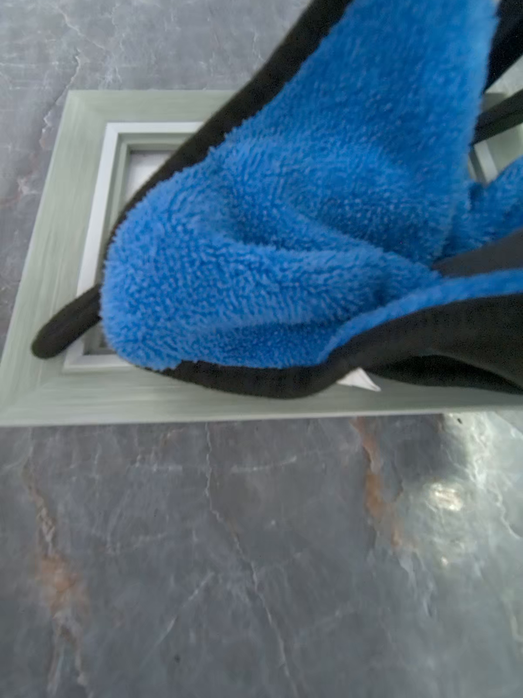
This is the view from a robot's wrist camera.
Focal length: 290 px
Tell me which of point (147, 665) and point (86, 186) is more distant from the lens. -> point (86, 186)
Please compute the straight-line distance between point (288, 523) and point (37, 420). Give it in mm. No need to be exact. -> 89
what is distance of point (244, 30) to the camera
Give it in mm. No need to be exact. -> 159
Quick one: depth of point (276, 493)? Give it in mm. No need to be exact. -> 106
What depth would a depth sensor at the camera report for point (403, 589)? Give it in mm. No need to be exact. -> 102
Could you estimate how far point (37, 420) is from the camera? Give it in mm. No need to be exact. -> 106
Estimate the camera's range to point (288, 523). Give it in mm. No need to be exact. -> 104
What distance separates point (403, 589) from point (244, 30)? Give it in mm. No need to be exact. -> 281
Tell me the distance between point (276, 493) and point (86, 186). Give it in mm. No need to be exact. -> 149
